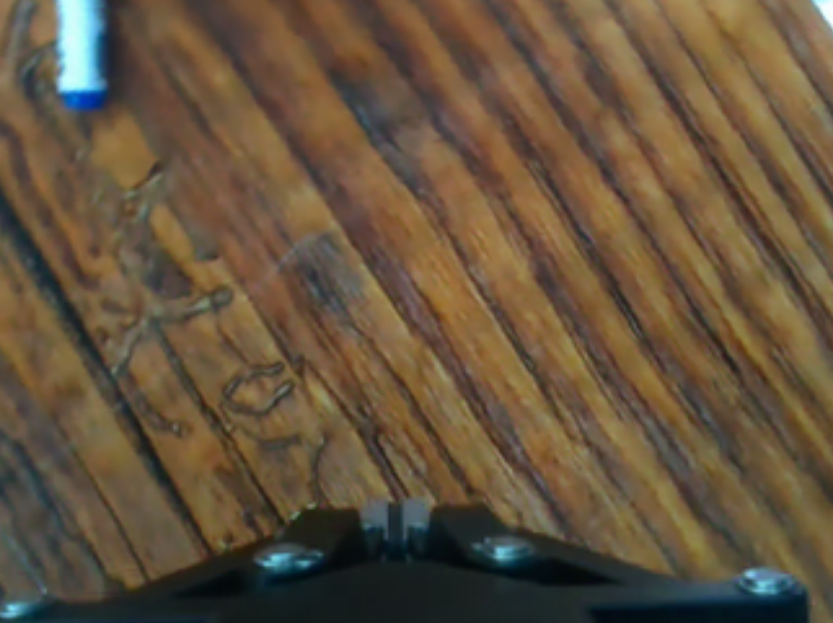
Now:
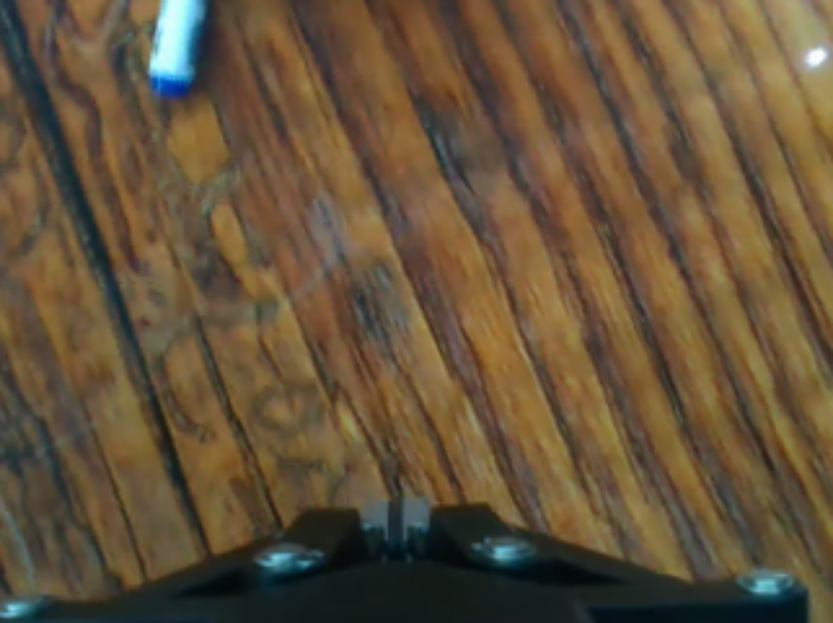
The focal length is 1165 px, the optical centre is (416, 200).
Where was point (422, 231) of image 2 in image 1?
[360, 199]
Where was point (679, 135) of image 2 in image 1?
[590, 62]
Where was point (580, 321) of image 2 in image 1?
[527, 257]
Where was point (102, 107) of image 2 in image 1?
[22, 133]
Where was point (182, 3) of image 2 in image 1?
[79, 19]
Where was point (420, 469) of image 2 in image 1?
[397, 426]
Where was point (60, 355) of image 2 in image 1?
[26, 379]
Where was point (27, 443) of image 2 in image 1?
[7, 468]
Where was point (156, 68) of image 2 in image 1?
[66, 86]
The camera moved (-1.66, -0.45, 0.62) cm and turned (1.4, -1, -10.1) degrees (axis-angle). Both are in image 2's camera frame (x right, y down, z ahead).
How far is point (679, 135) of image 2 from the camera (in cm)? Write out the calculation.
Same point in image 1: (590, 62)
Lens distortion: small
Corrected for the turn = (590, 62) rotated by (-1.4, 1, 10.1) degrees = (629, 125)
Shift in x = 629 - 679 = -50 px
Pixels from centre = 629 - 416 = 213 px
Depth = (focal length · move right - pixels from centre · move ahead) / shift = (1165 · (-1.66) - 213 · 0.62) / (-50) = (-1933.9 - 132.06) / (-50) = -2065.96 / (-50) = 41.3 cm
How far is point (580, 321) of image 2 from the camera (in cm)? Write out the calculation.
Same point in image 1: (527, 257)
Lens distortion: small
Corrected for the turn = (527, 257) rotated by (-1.4, 1, 10.1) degrees = (533, 306)
Shift in x = 533 - 580 = -47 px
Pixels from centre = 533 - 416 = 117 px
Depth = (focal length · move right - pixels from centre · move ahead) / shift = (1165 · (-1.66) - 117 · 0.62) / (-47) = (-1933.9 - 72.54) / (-47) = -2006.44 / (-47) = 42.7 cm
